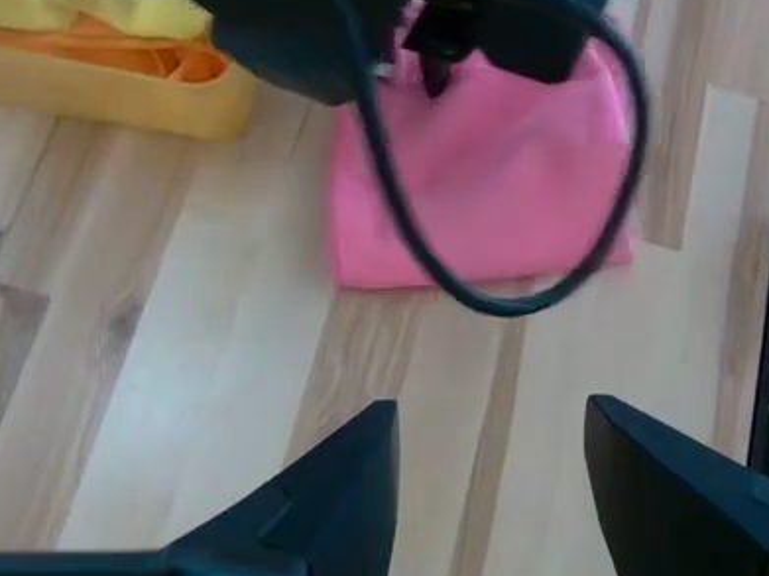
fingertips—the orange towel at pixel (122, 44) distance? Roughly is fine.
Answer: 26 centimeters
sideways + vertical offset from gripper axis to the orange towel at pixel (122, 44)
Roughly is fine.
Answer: left by 15 centimeters, up by 7 centimeters
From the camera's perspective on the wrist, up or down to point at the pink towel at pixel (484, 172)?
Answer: up
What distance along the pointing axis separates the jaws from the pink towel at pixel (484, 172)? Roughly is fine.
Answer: 25 centimeters
